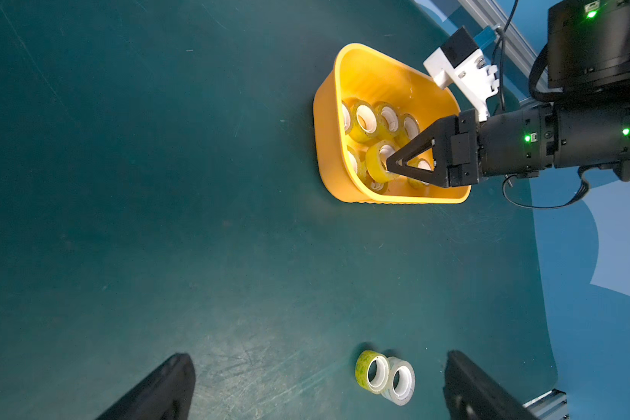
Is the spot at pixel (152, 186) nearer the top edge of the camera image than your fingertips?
Yes.
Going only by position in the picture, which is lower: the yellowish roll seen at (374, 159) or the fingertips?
The fingertips.
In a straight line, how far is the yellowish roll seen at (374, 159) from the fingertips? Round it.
25 cm.
